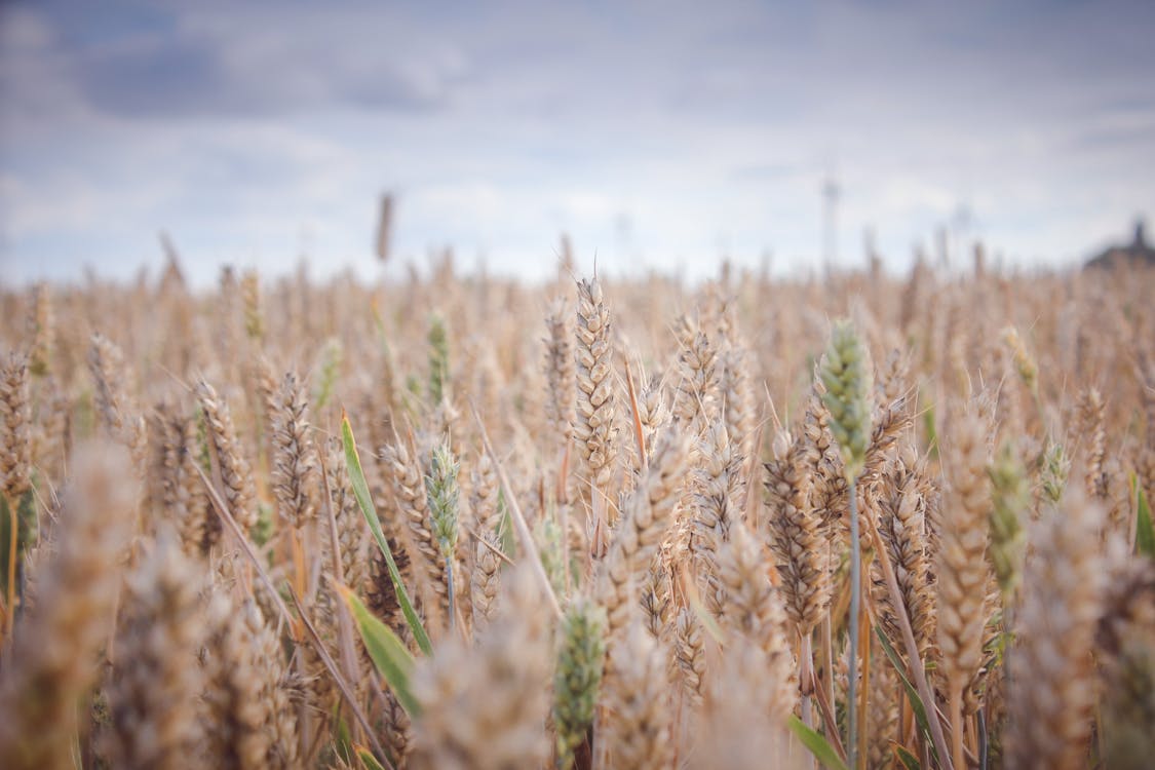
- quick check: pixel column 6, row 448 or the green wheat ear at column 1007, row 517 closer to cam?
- the green wheat ear at column 1007, row 517
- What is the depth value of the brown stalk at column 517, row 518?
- 34.6cm
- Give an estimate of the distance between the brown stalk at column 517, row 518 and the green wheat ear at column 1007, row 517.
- 23.3cm
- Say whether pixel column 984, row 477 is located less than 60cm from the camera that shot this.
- yes
